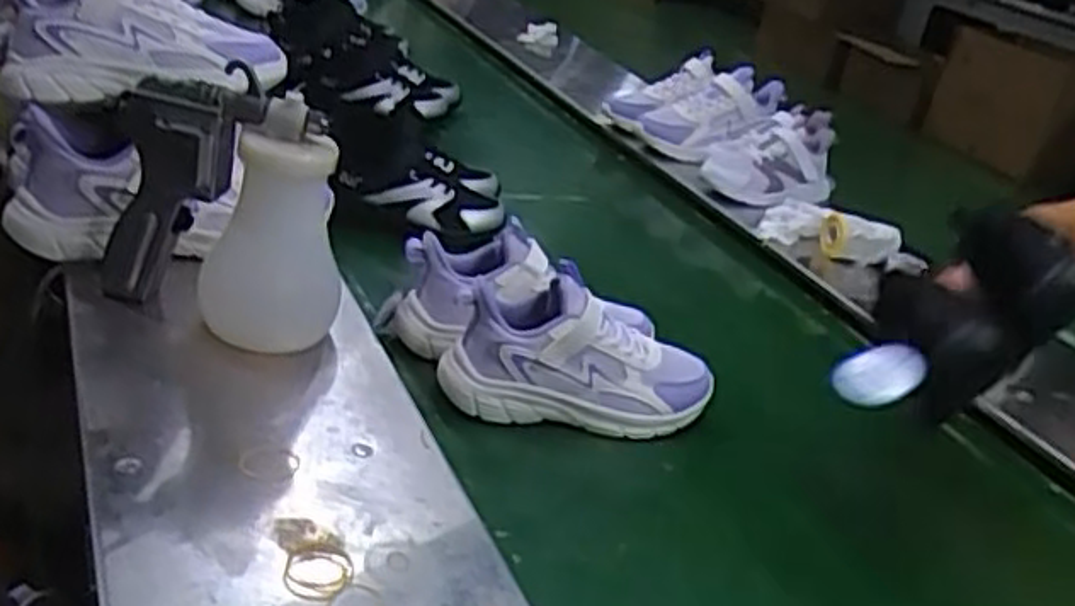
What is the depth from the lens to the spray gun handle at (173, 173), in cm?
82.7
